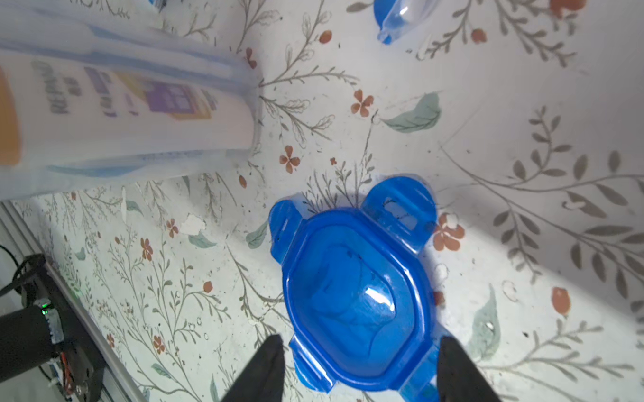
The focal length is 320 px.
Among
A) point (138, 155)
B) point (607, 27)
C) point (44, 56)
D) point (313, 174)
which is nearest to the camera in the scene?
point (607, 27)

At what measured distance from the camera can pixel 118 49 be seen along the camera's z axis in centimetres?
14.2

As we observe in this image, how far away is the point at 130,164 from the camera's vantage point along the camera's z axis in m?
0.15

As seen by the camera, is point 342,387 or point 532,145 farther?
point 342,387

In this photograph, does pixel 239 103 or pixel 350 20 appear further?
pixel 239 103

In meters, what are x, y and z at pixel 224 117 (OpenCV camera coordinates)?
(-0.051, -0.042, 0.173)

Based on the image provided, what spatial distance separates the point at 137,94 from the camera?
141 millimetres

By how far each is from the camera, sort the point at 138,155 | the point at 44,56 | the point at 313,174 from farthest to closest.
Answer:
the point at 313,174
the point at 138,155
the point at 44,56

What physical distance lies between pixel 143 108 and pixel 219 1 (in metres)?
0.10

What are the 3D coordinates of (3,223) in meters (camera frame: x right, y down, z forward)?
(-0.475, 0.029, 0.547)

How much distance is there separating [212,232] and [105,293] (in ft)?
0.64

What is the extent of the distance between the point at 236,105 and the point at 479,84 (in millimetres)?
126

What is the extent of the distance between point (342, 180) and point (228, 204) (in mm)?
92

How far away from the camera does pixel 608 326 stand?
10.7 cm

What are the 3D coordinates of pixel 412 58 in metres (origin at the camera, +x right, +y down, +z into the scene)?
(0.041, -0.059, 0.134)

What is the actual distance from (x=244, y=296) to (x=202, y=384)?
9.4 centimetres

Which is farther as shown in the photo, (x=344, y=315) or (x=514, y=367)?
(x=344, y=315)

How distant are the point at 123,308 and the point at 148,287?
58mm

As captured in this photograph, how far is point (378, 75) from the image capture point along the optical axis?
5.71 inches

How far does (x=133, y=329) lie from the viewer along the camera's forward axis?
33.0cm

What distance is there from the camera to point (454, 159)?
0.427ft

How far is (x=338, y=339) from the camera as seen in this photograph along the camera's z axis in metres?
0.17

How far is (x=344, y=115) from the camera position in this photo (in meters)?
0.16
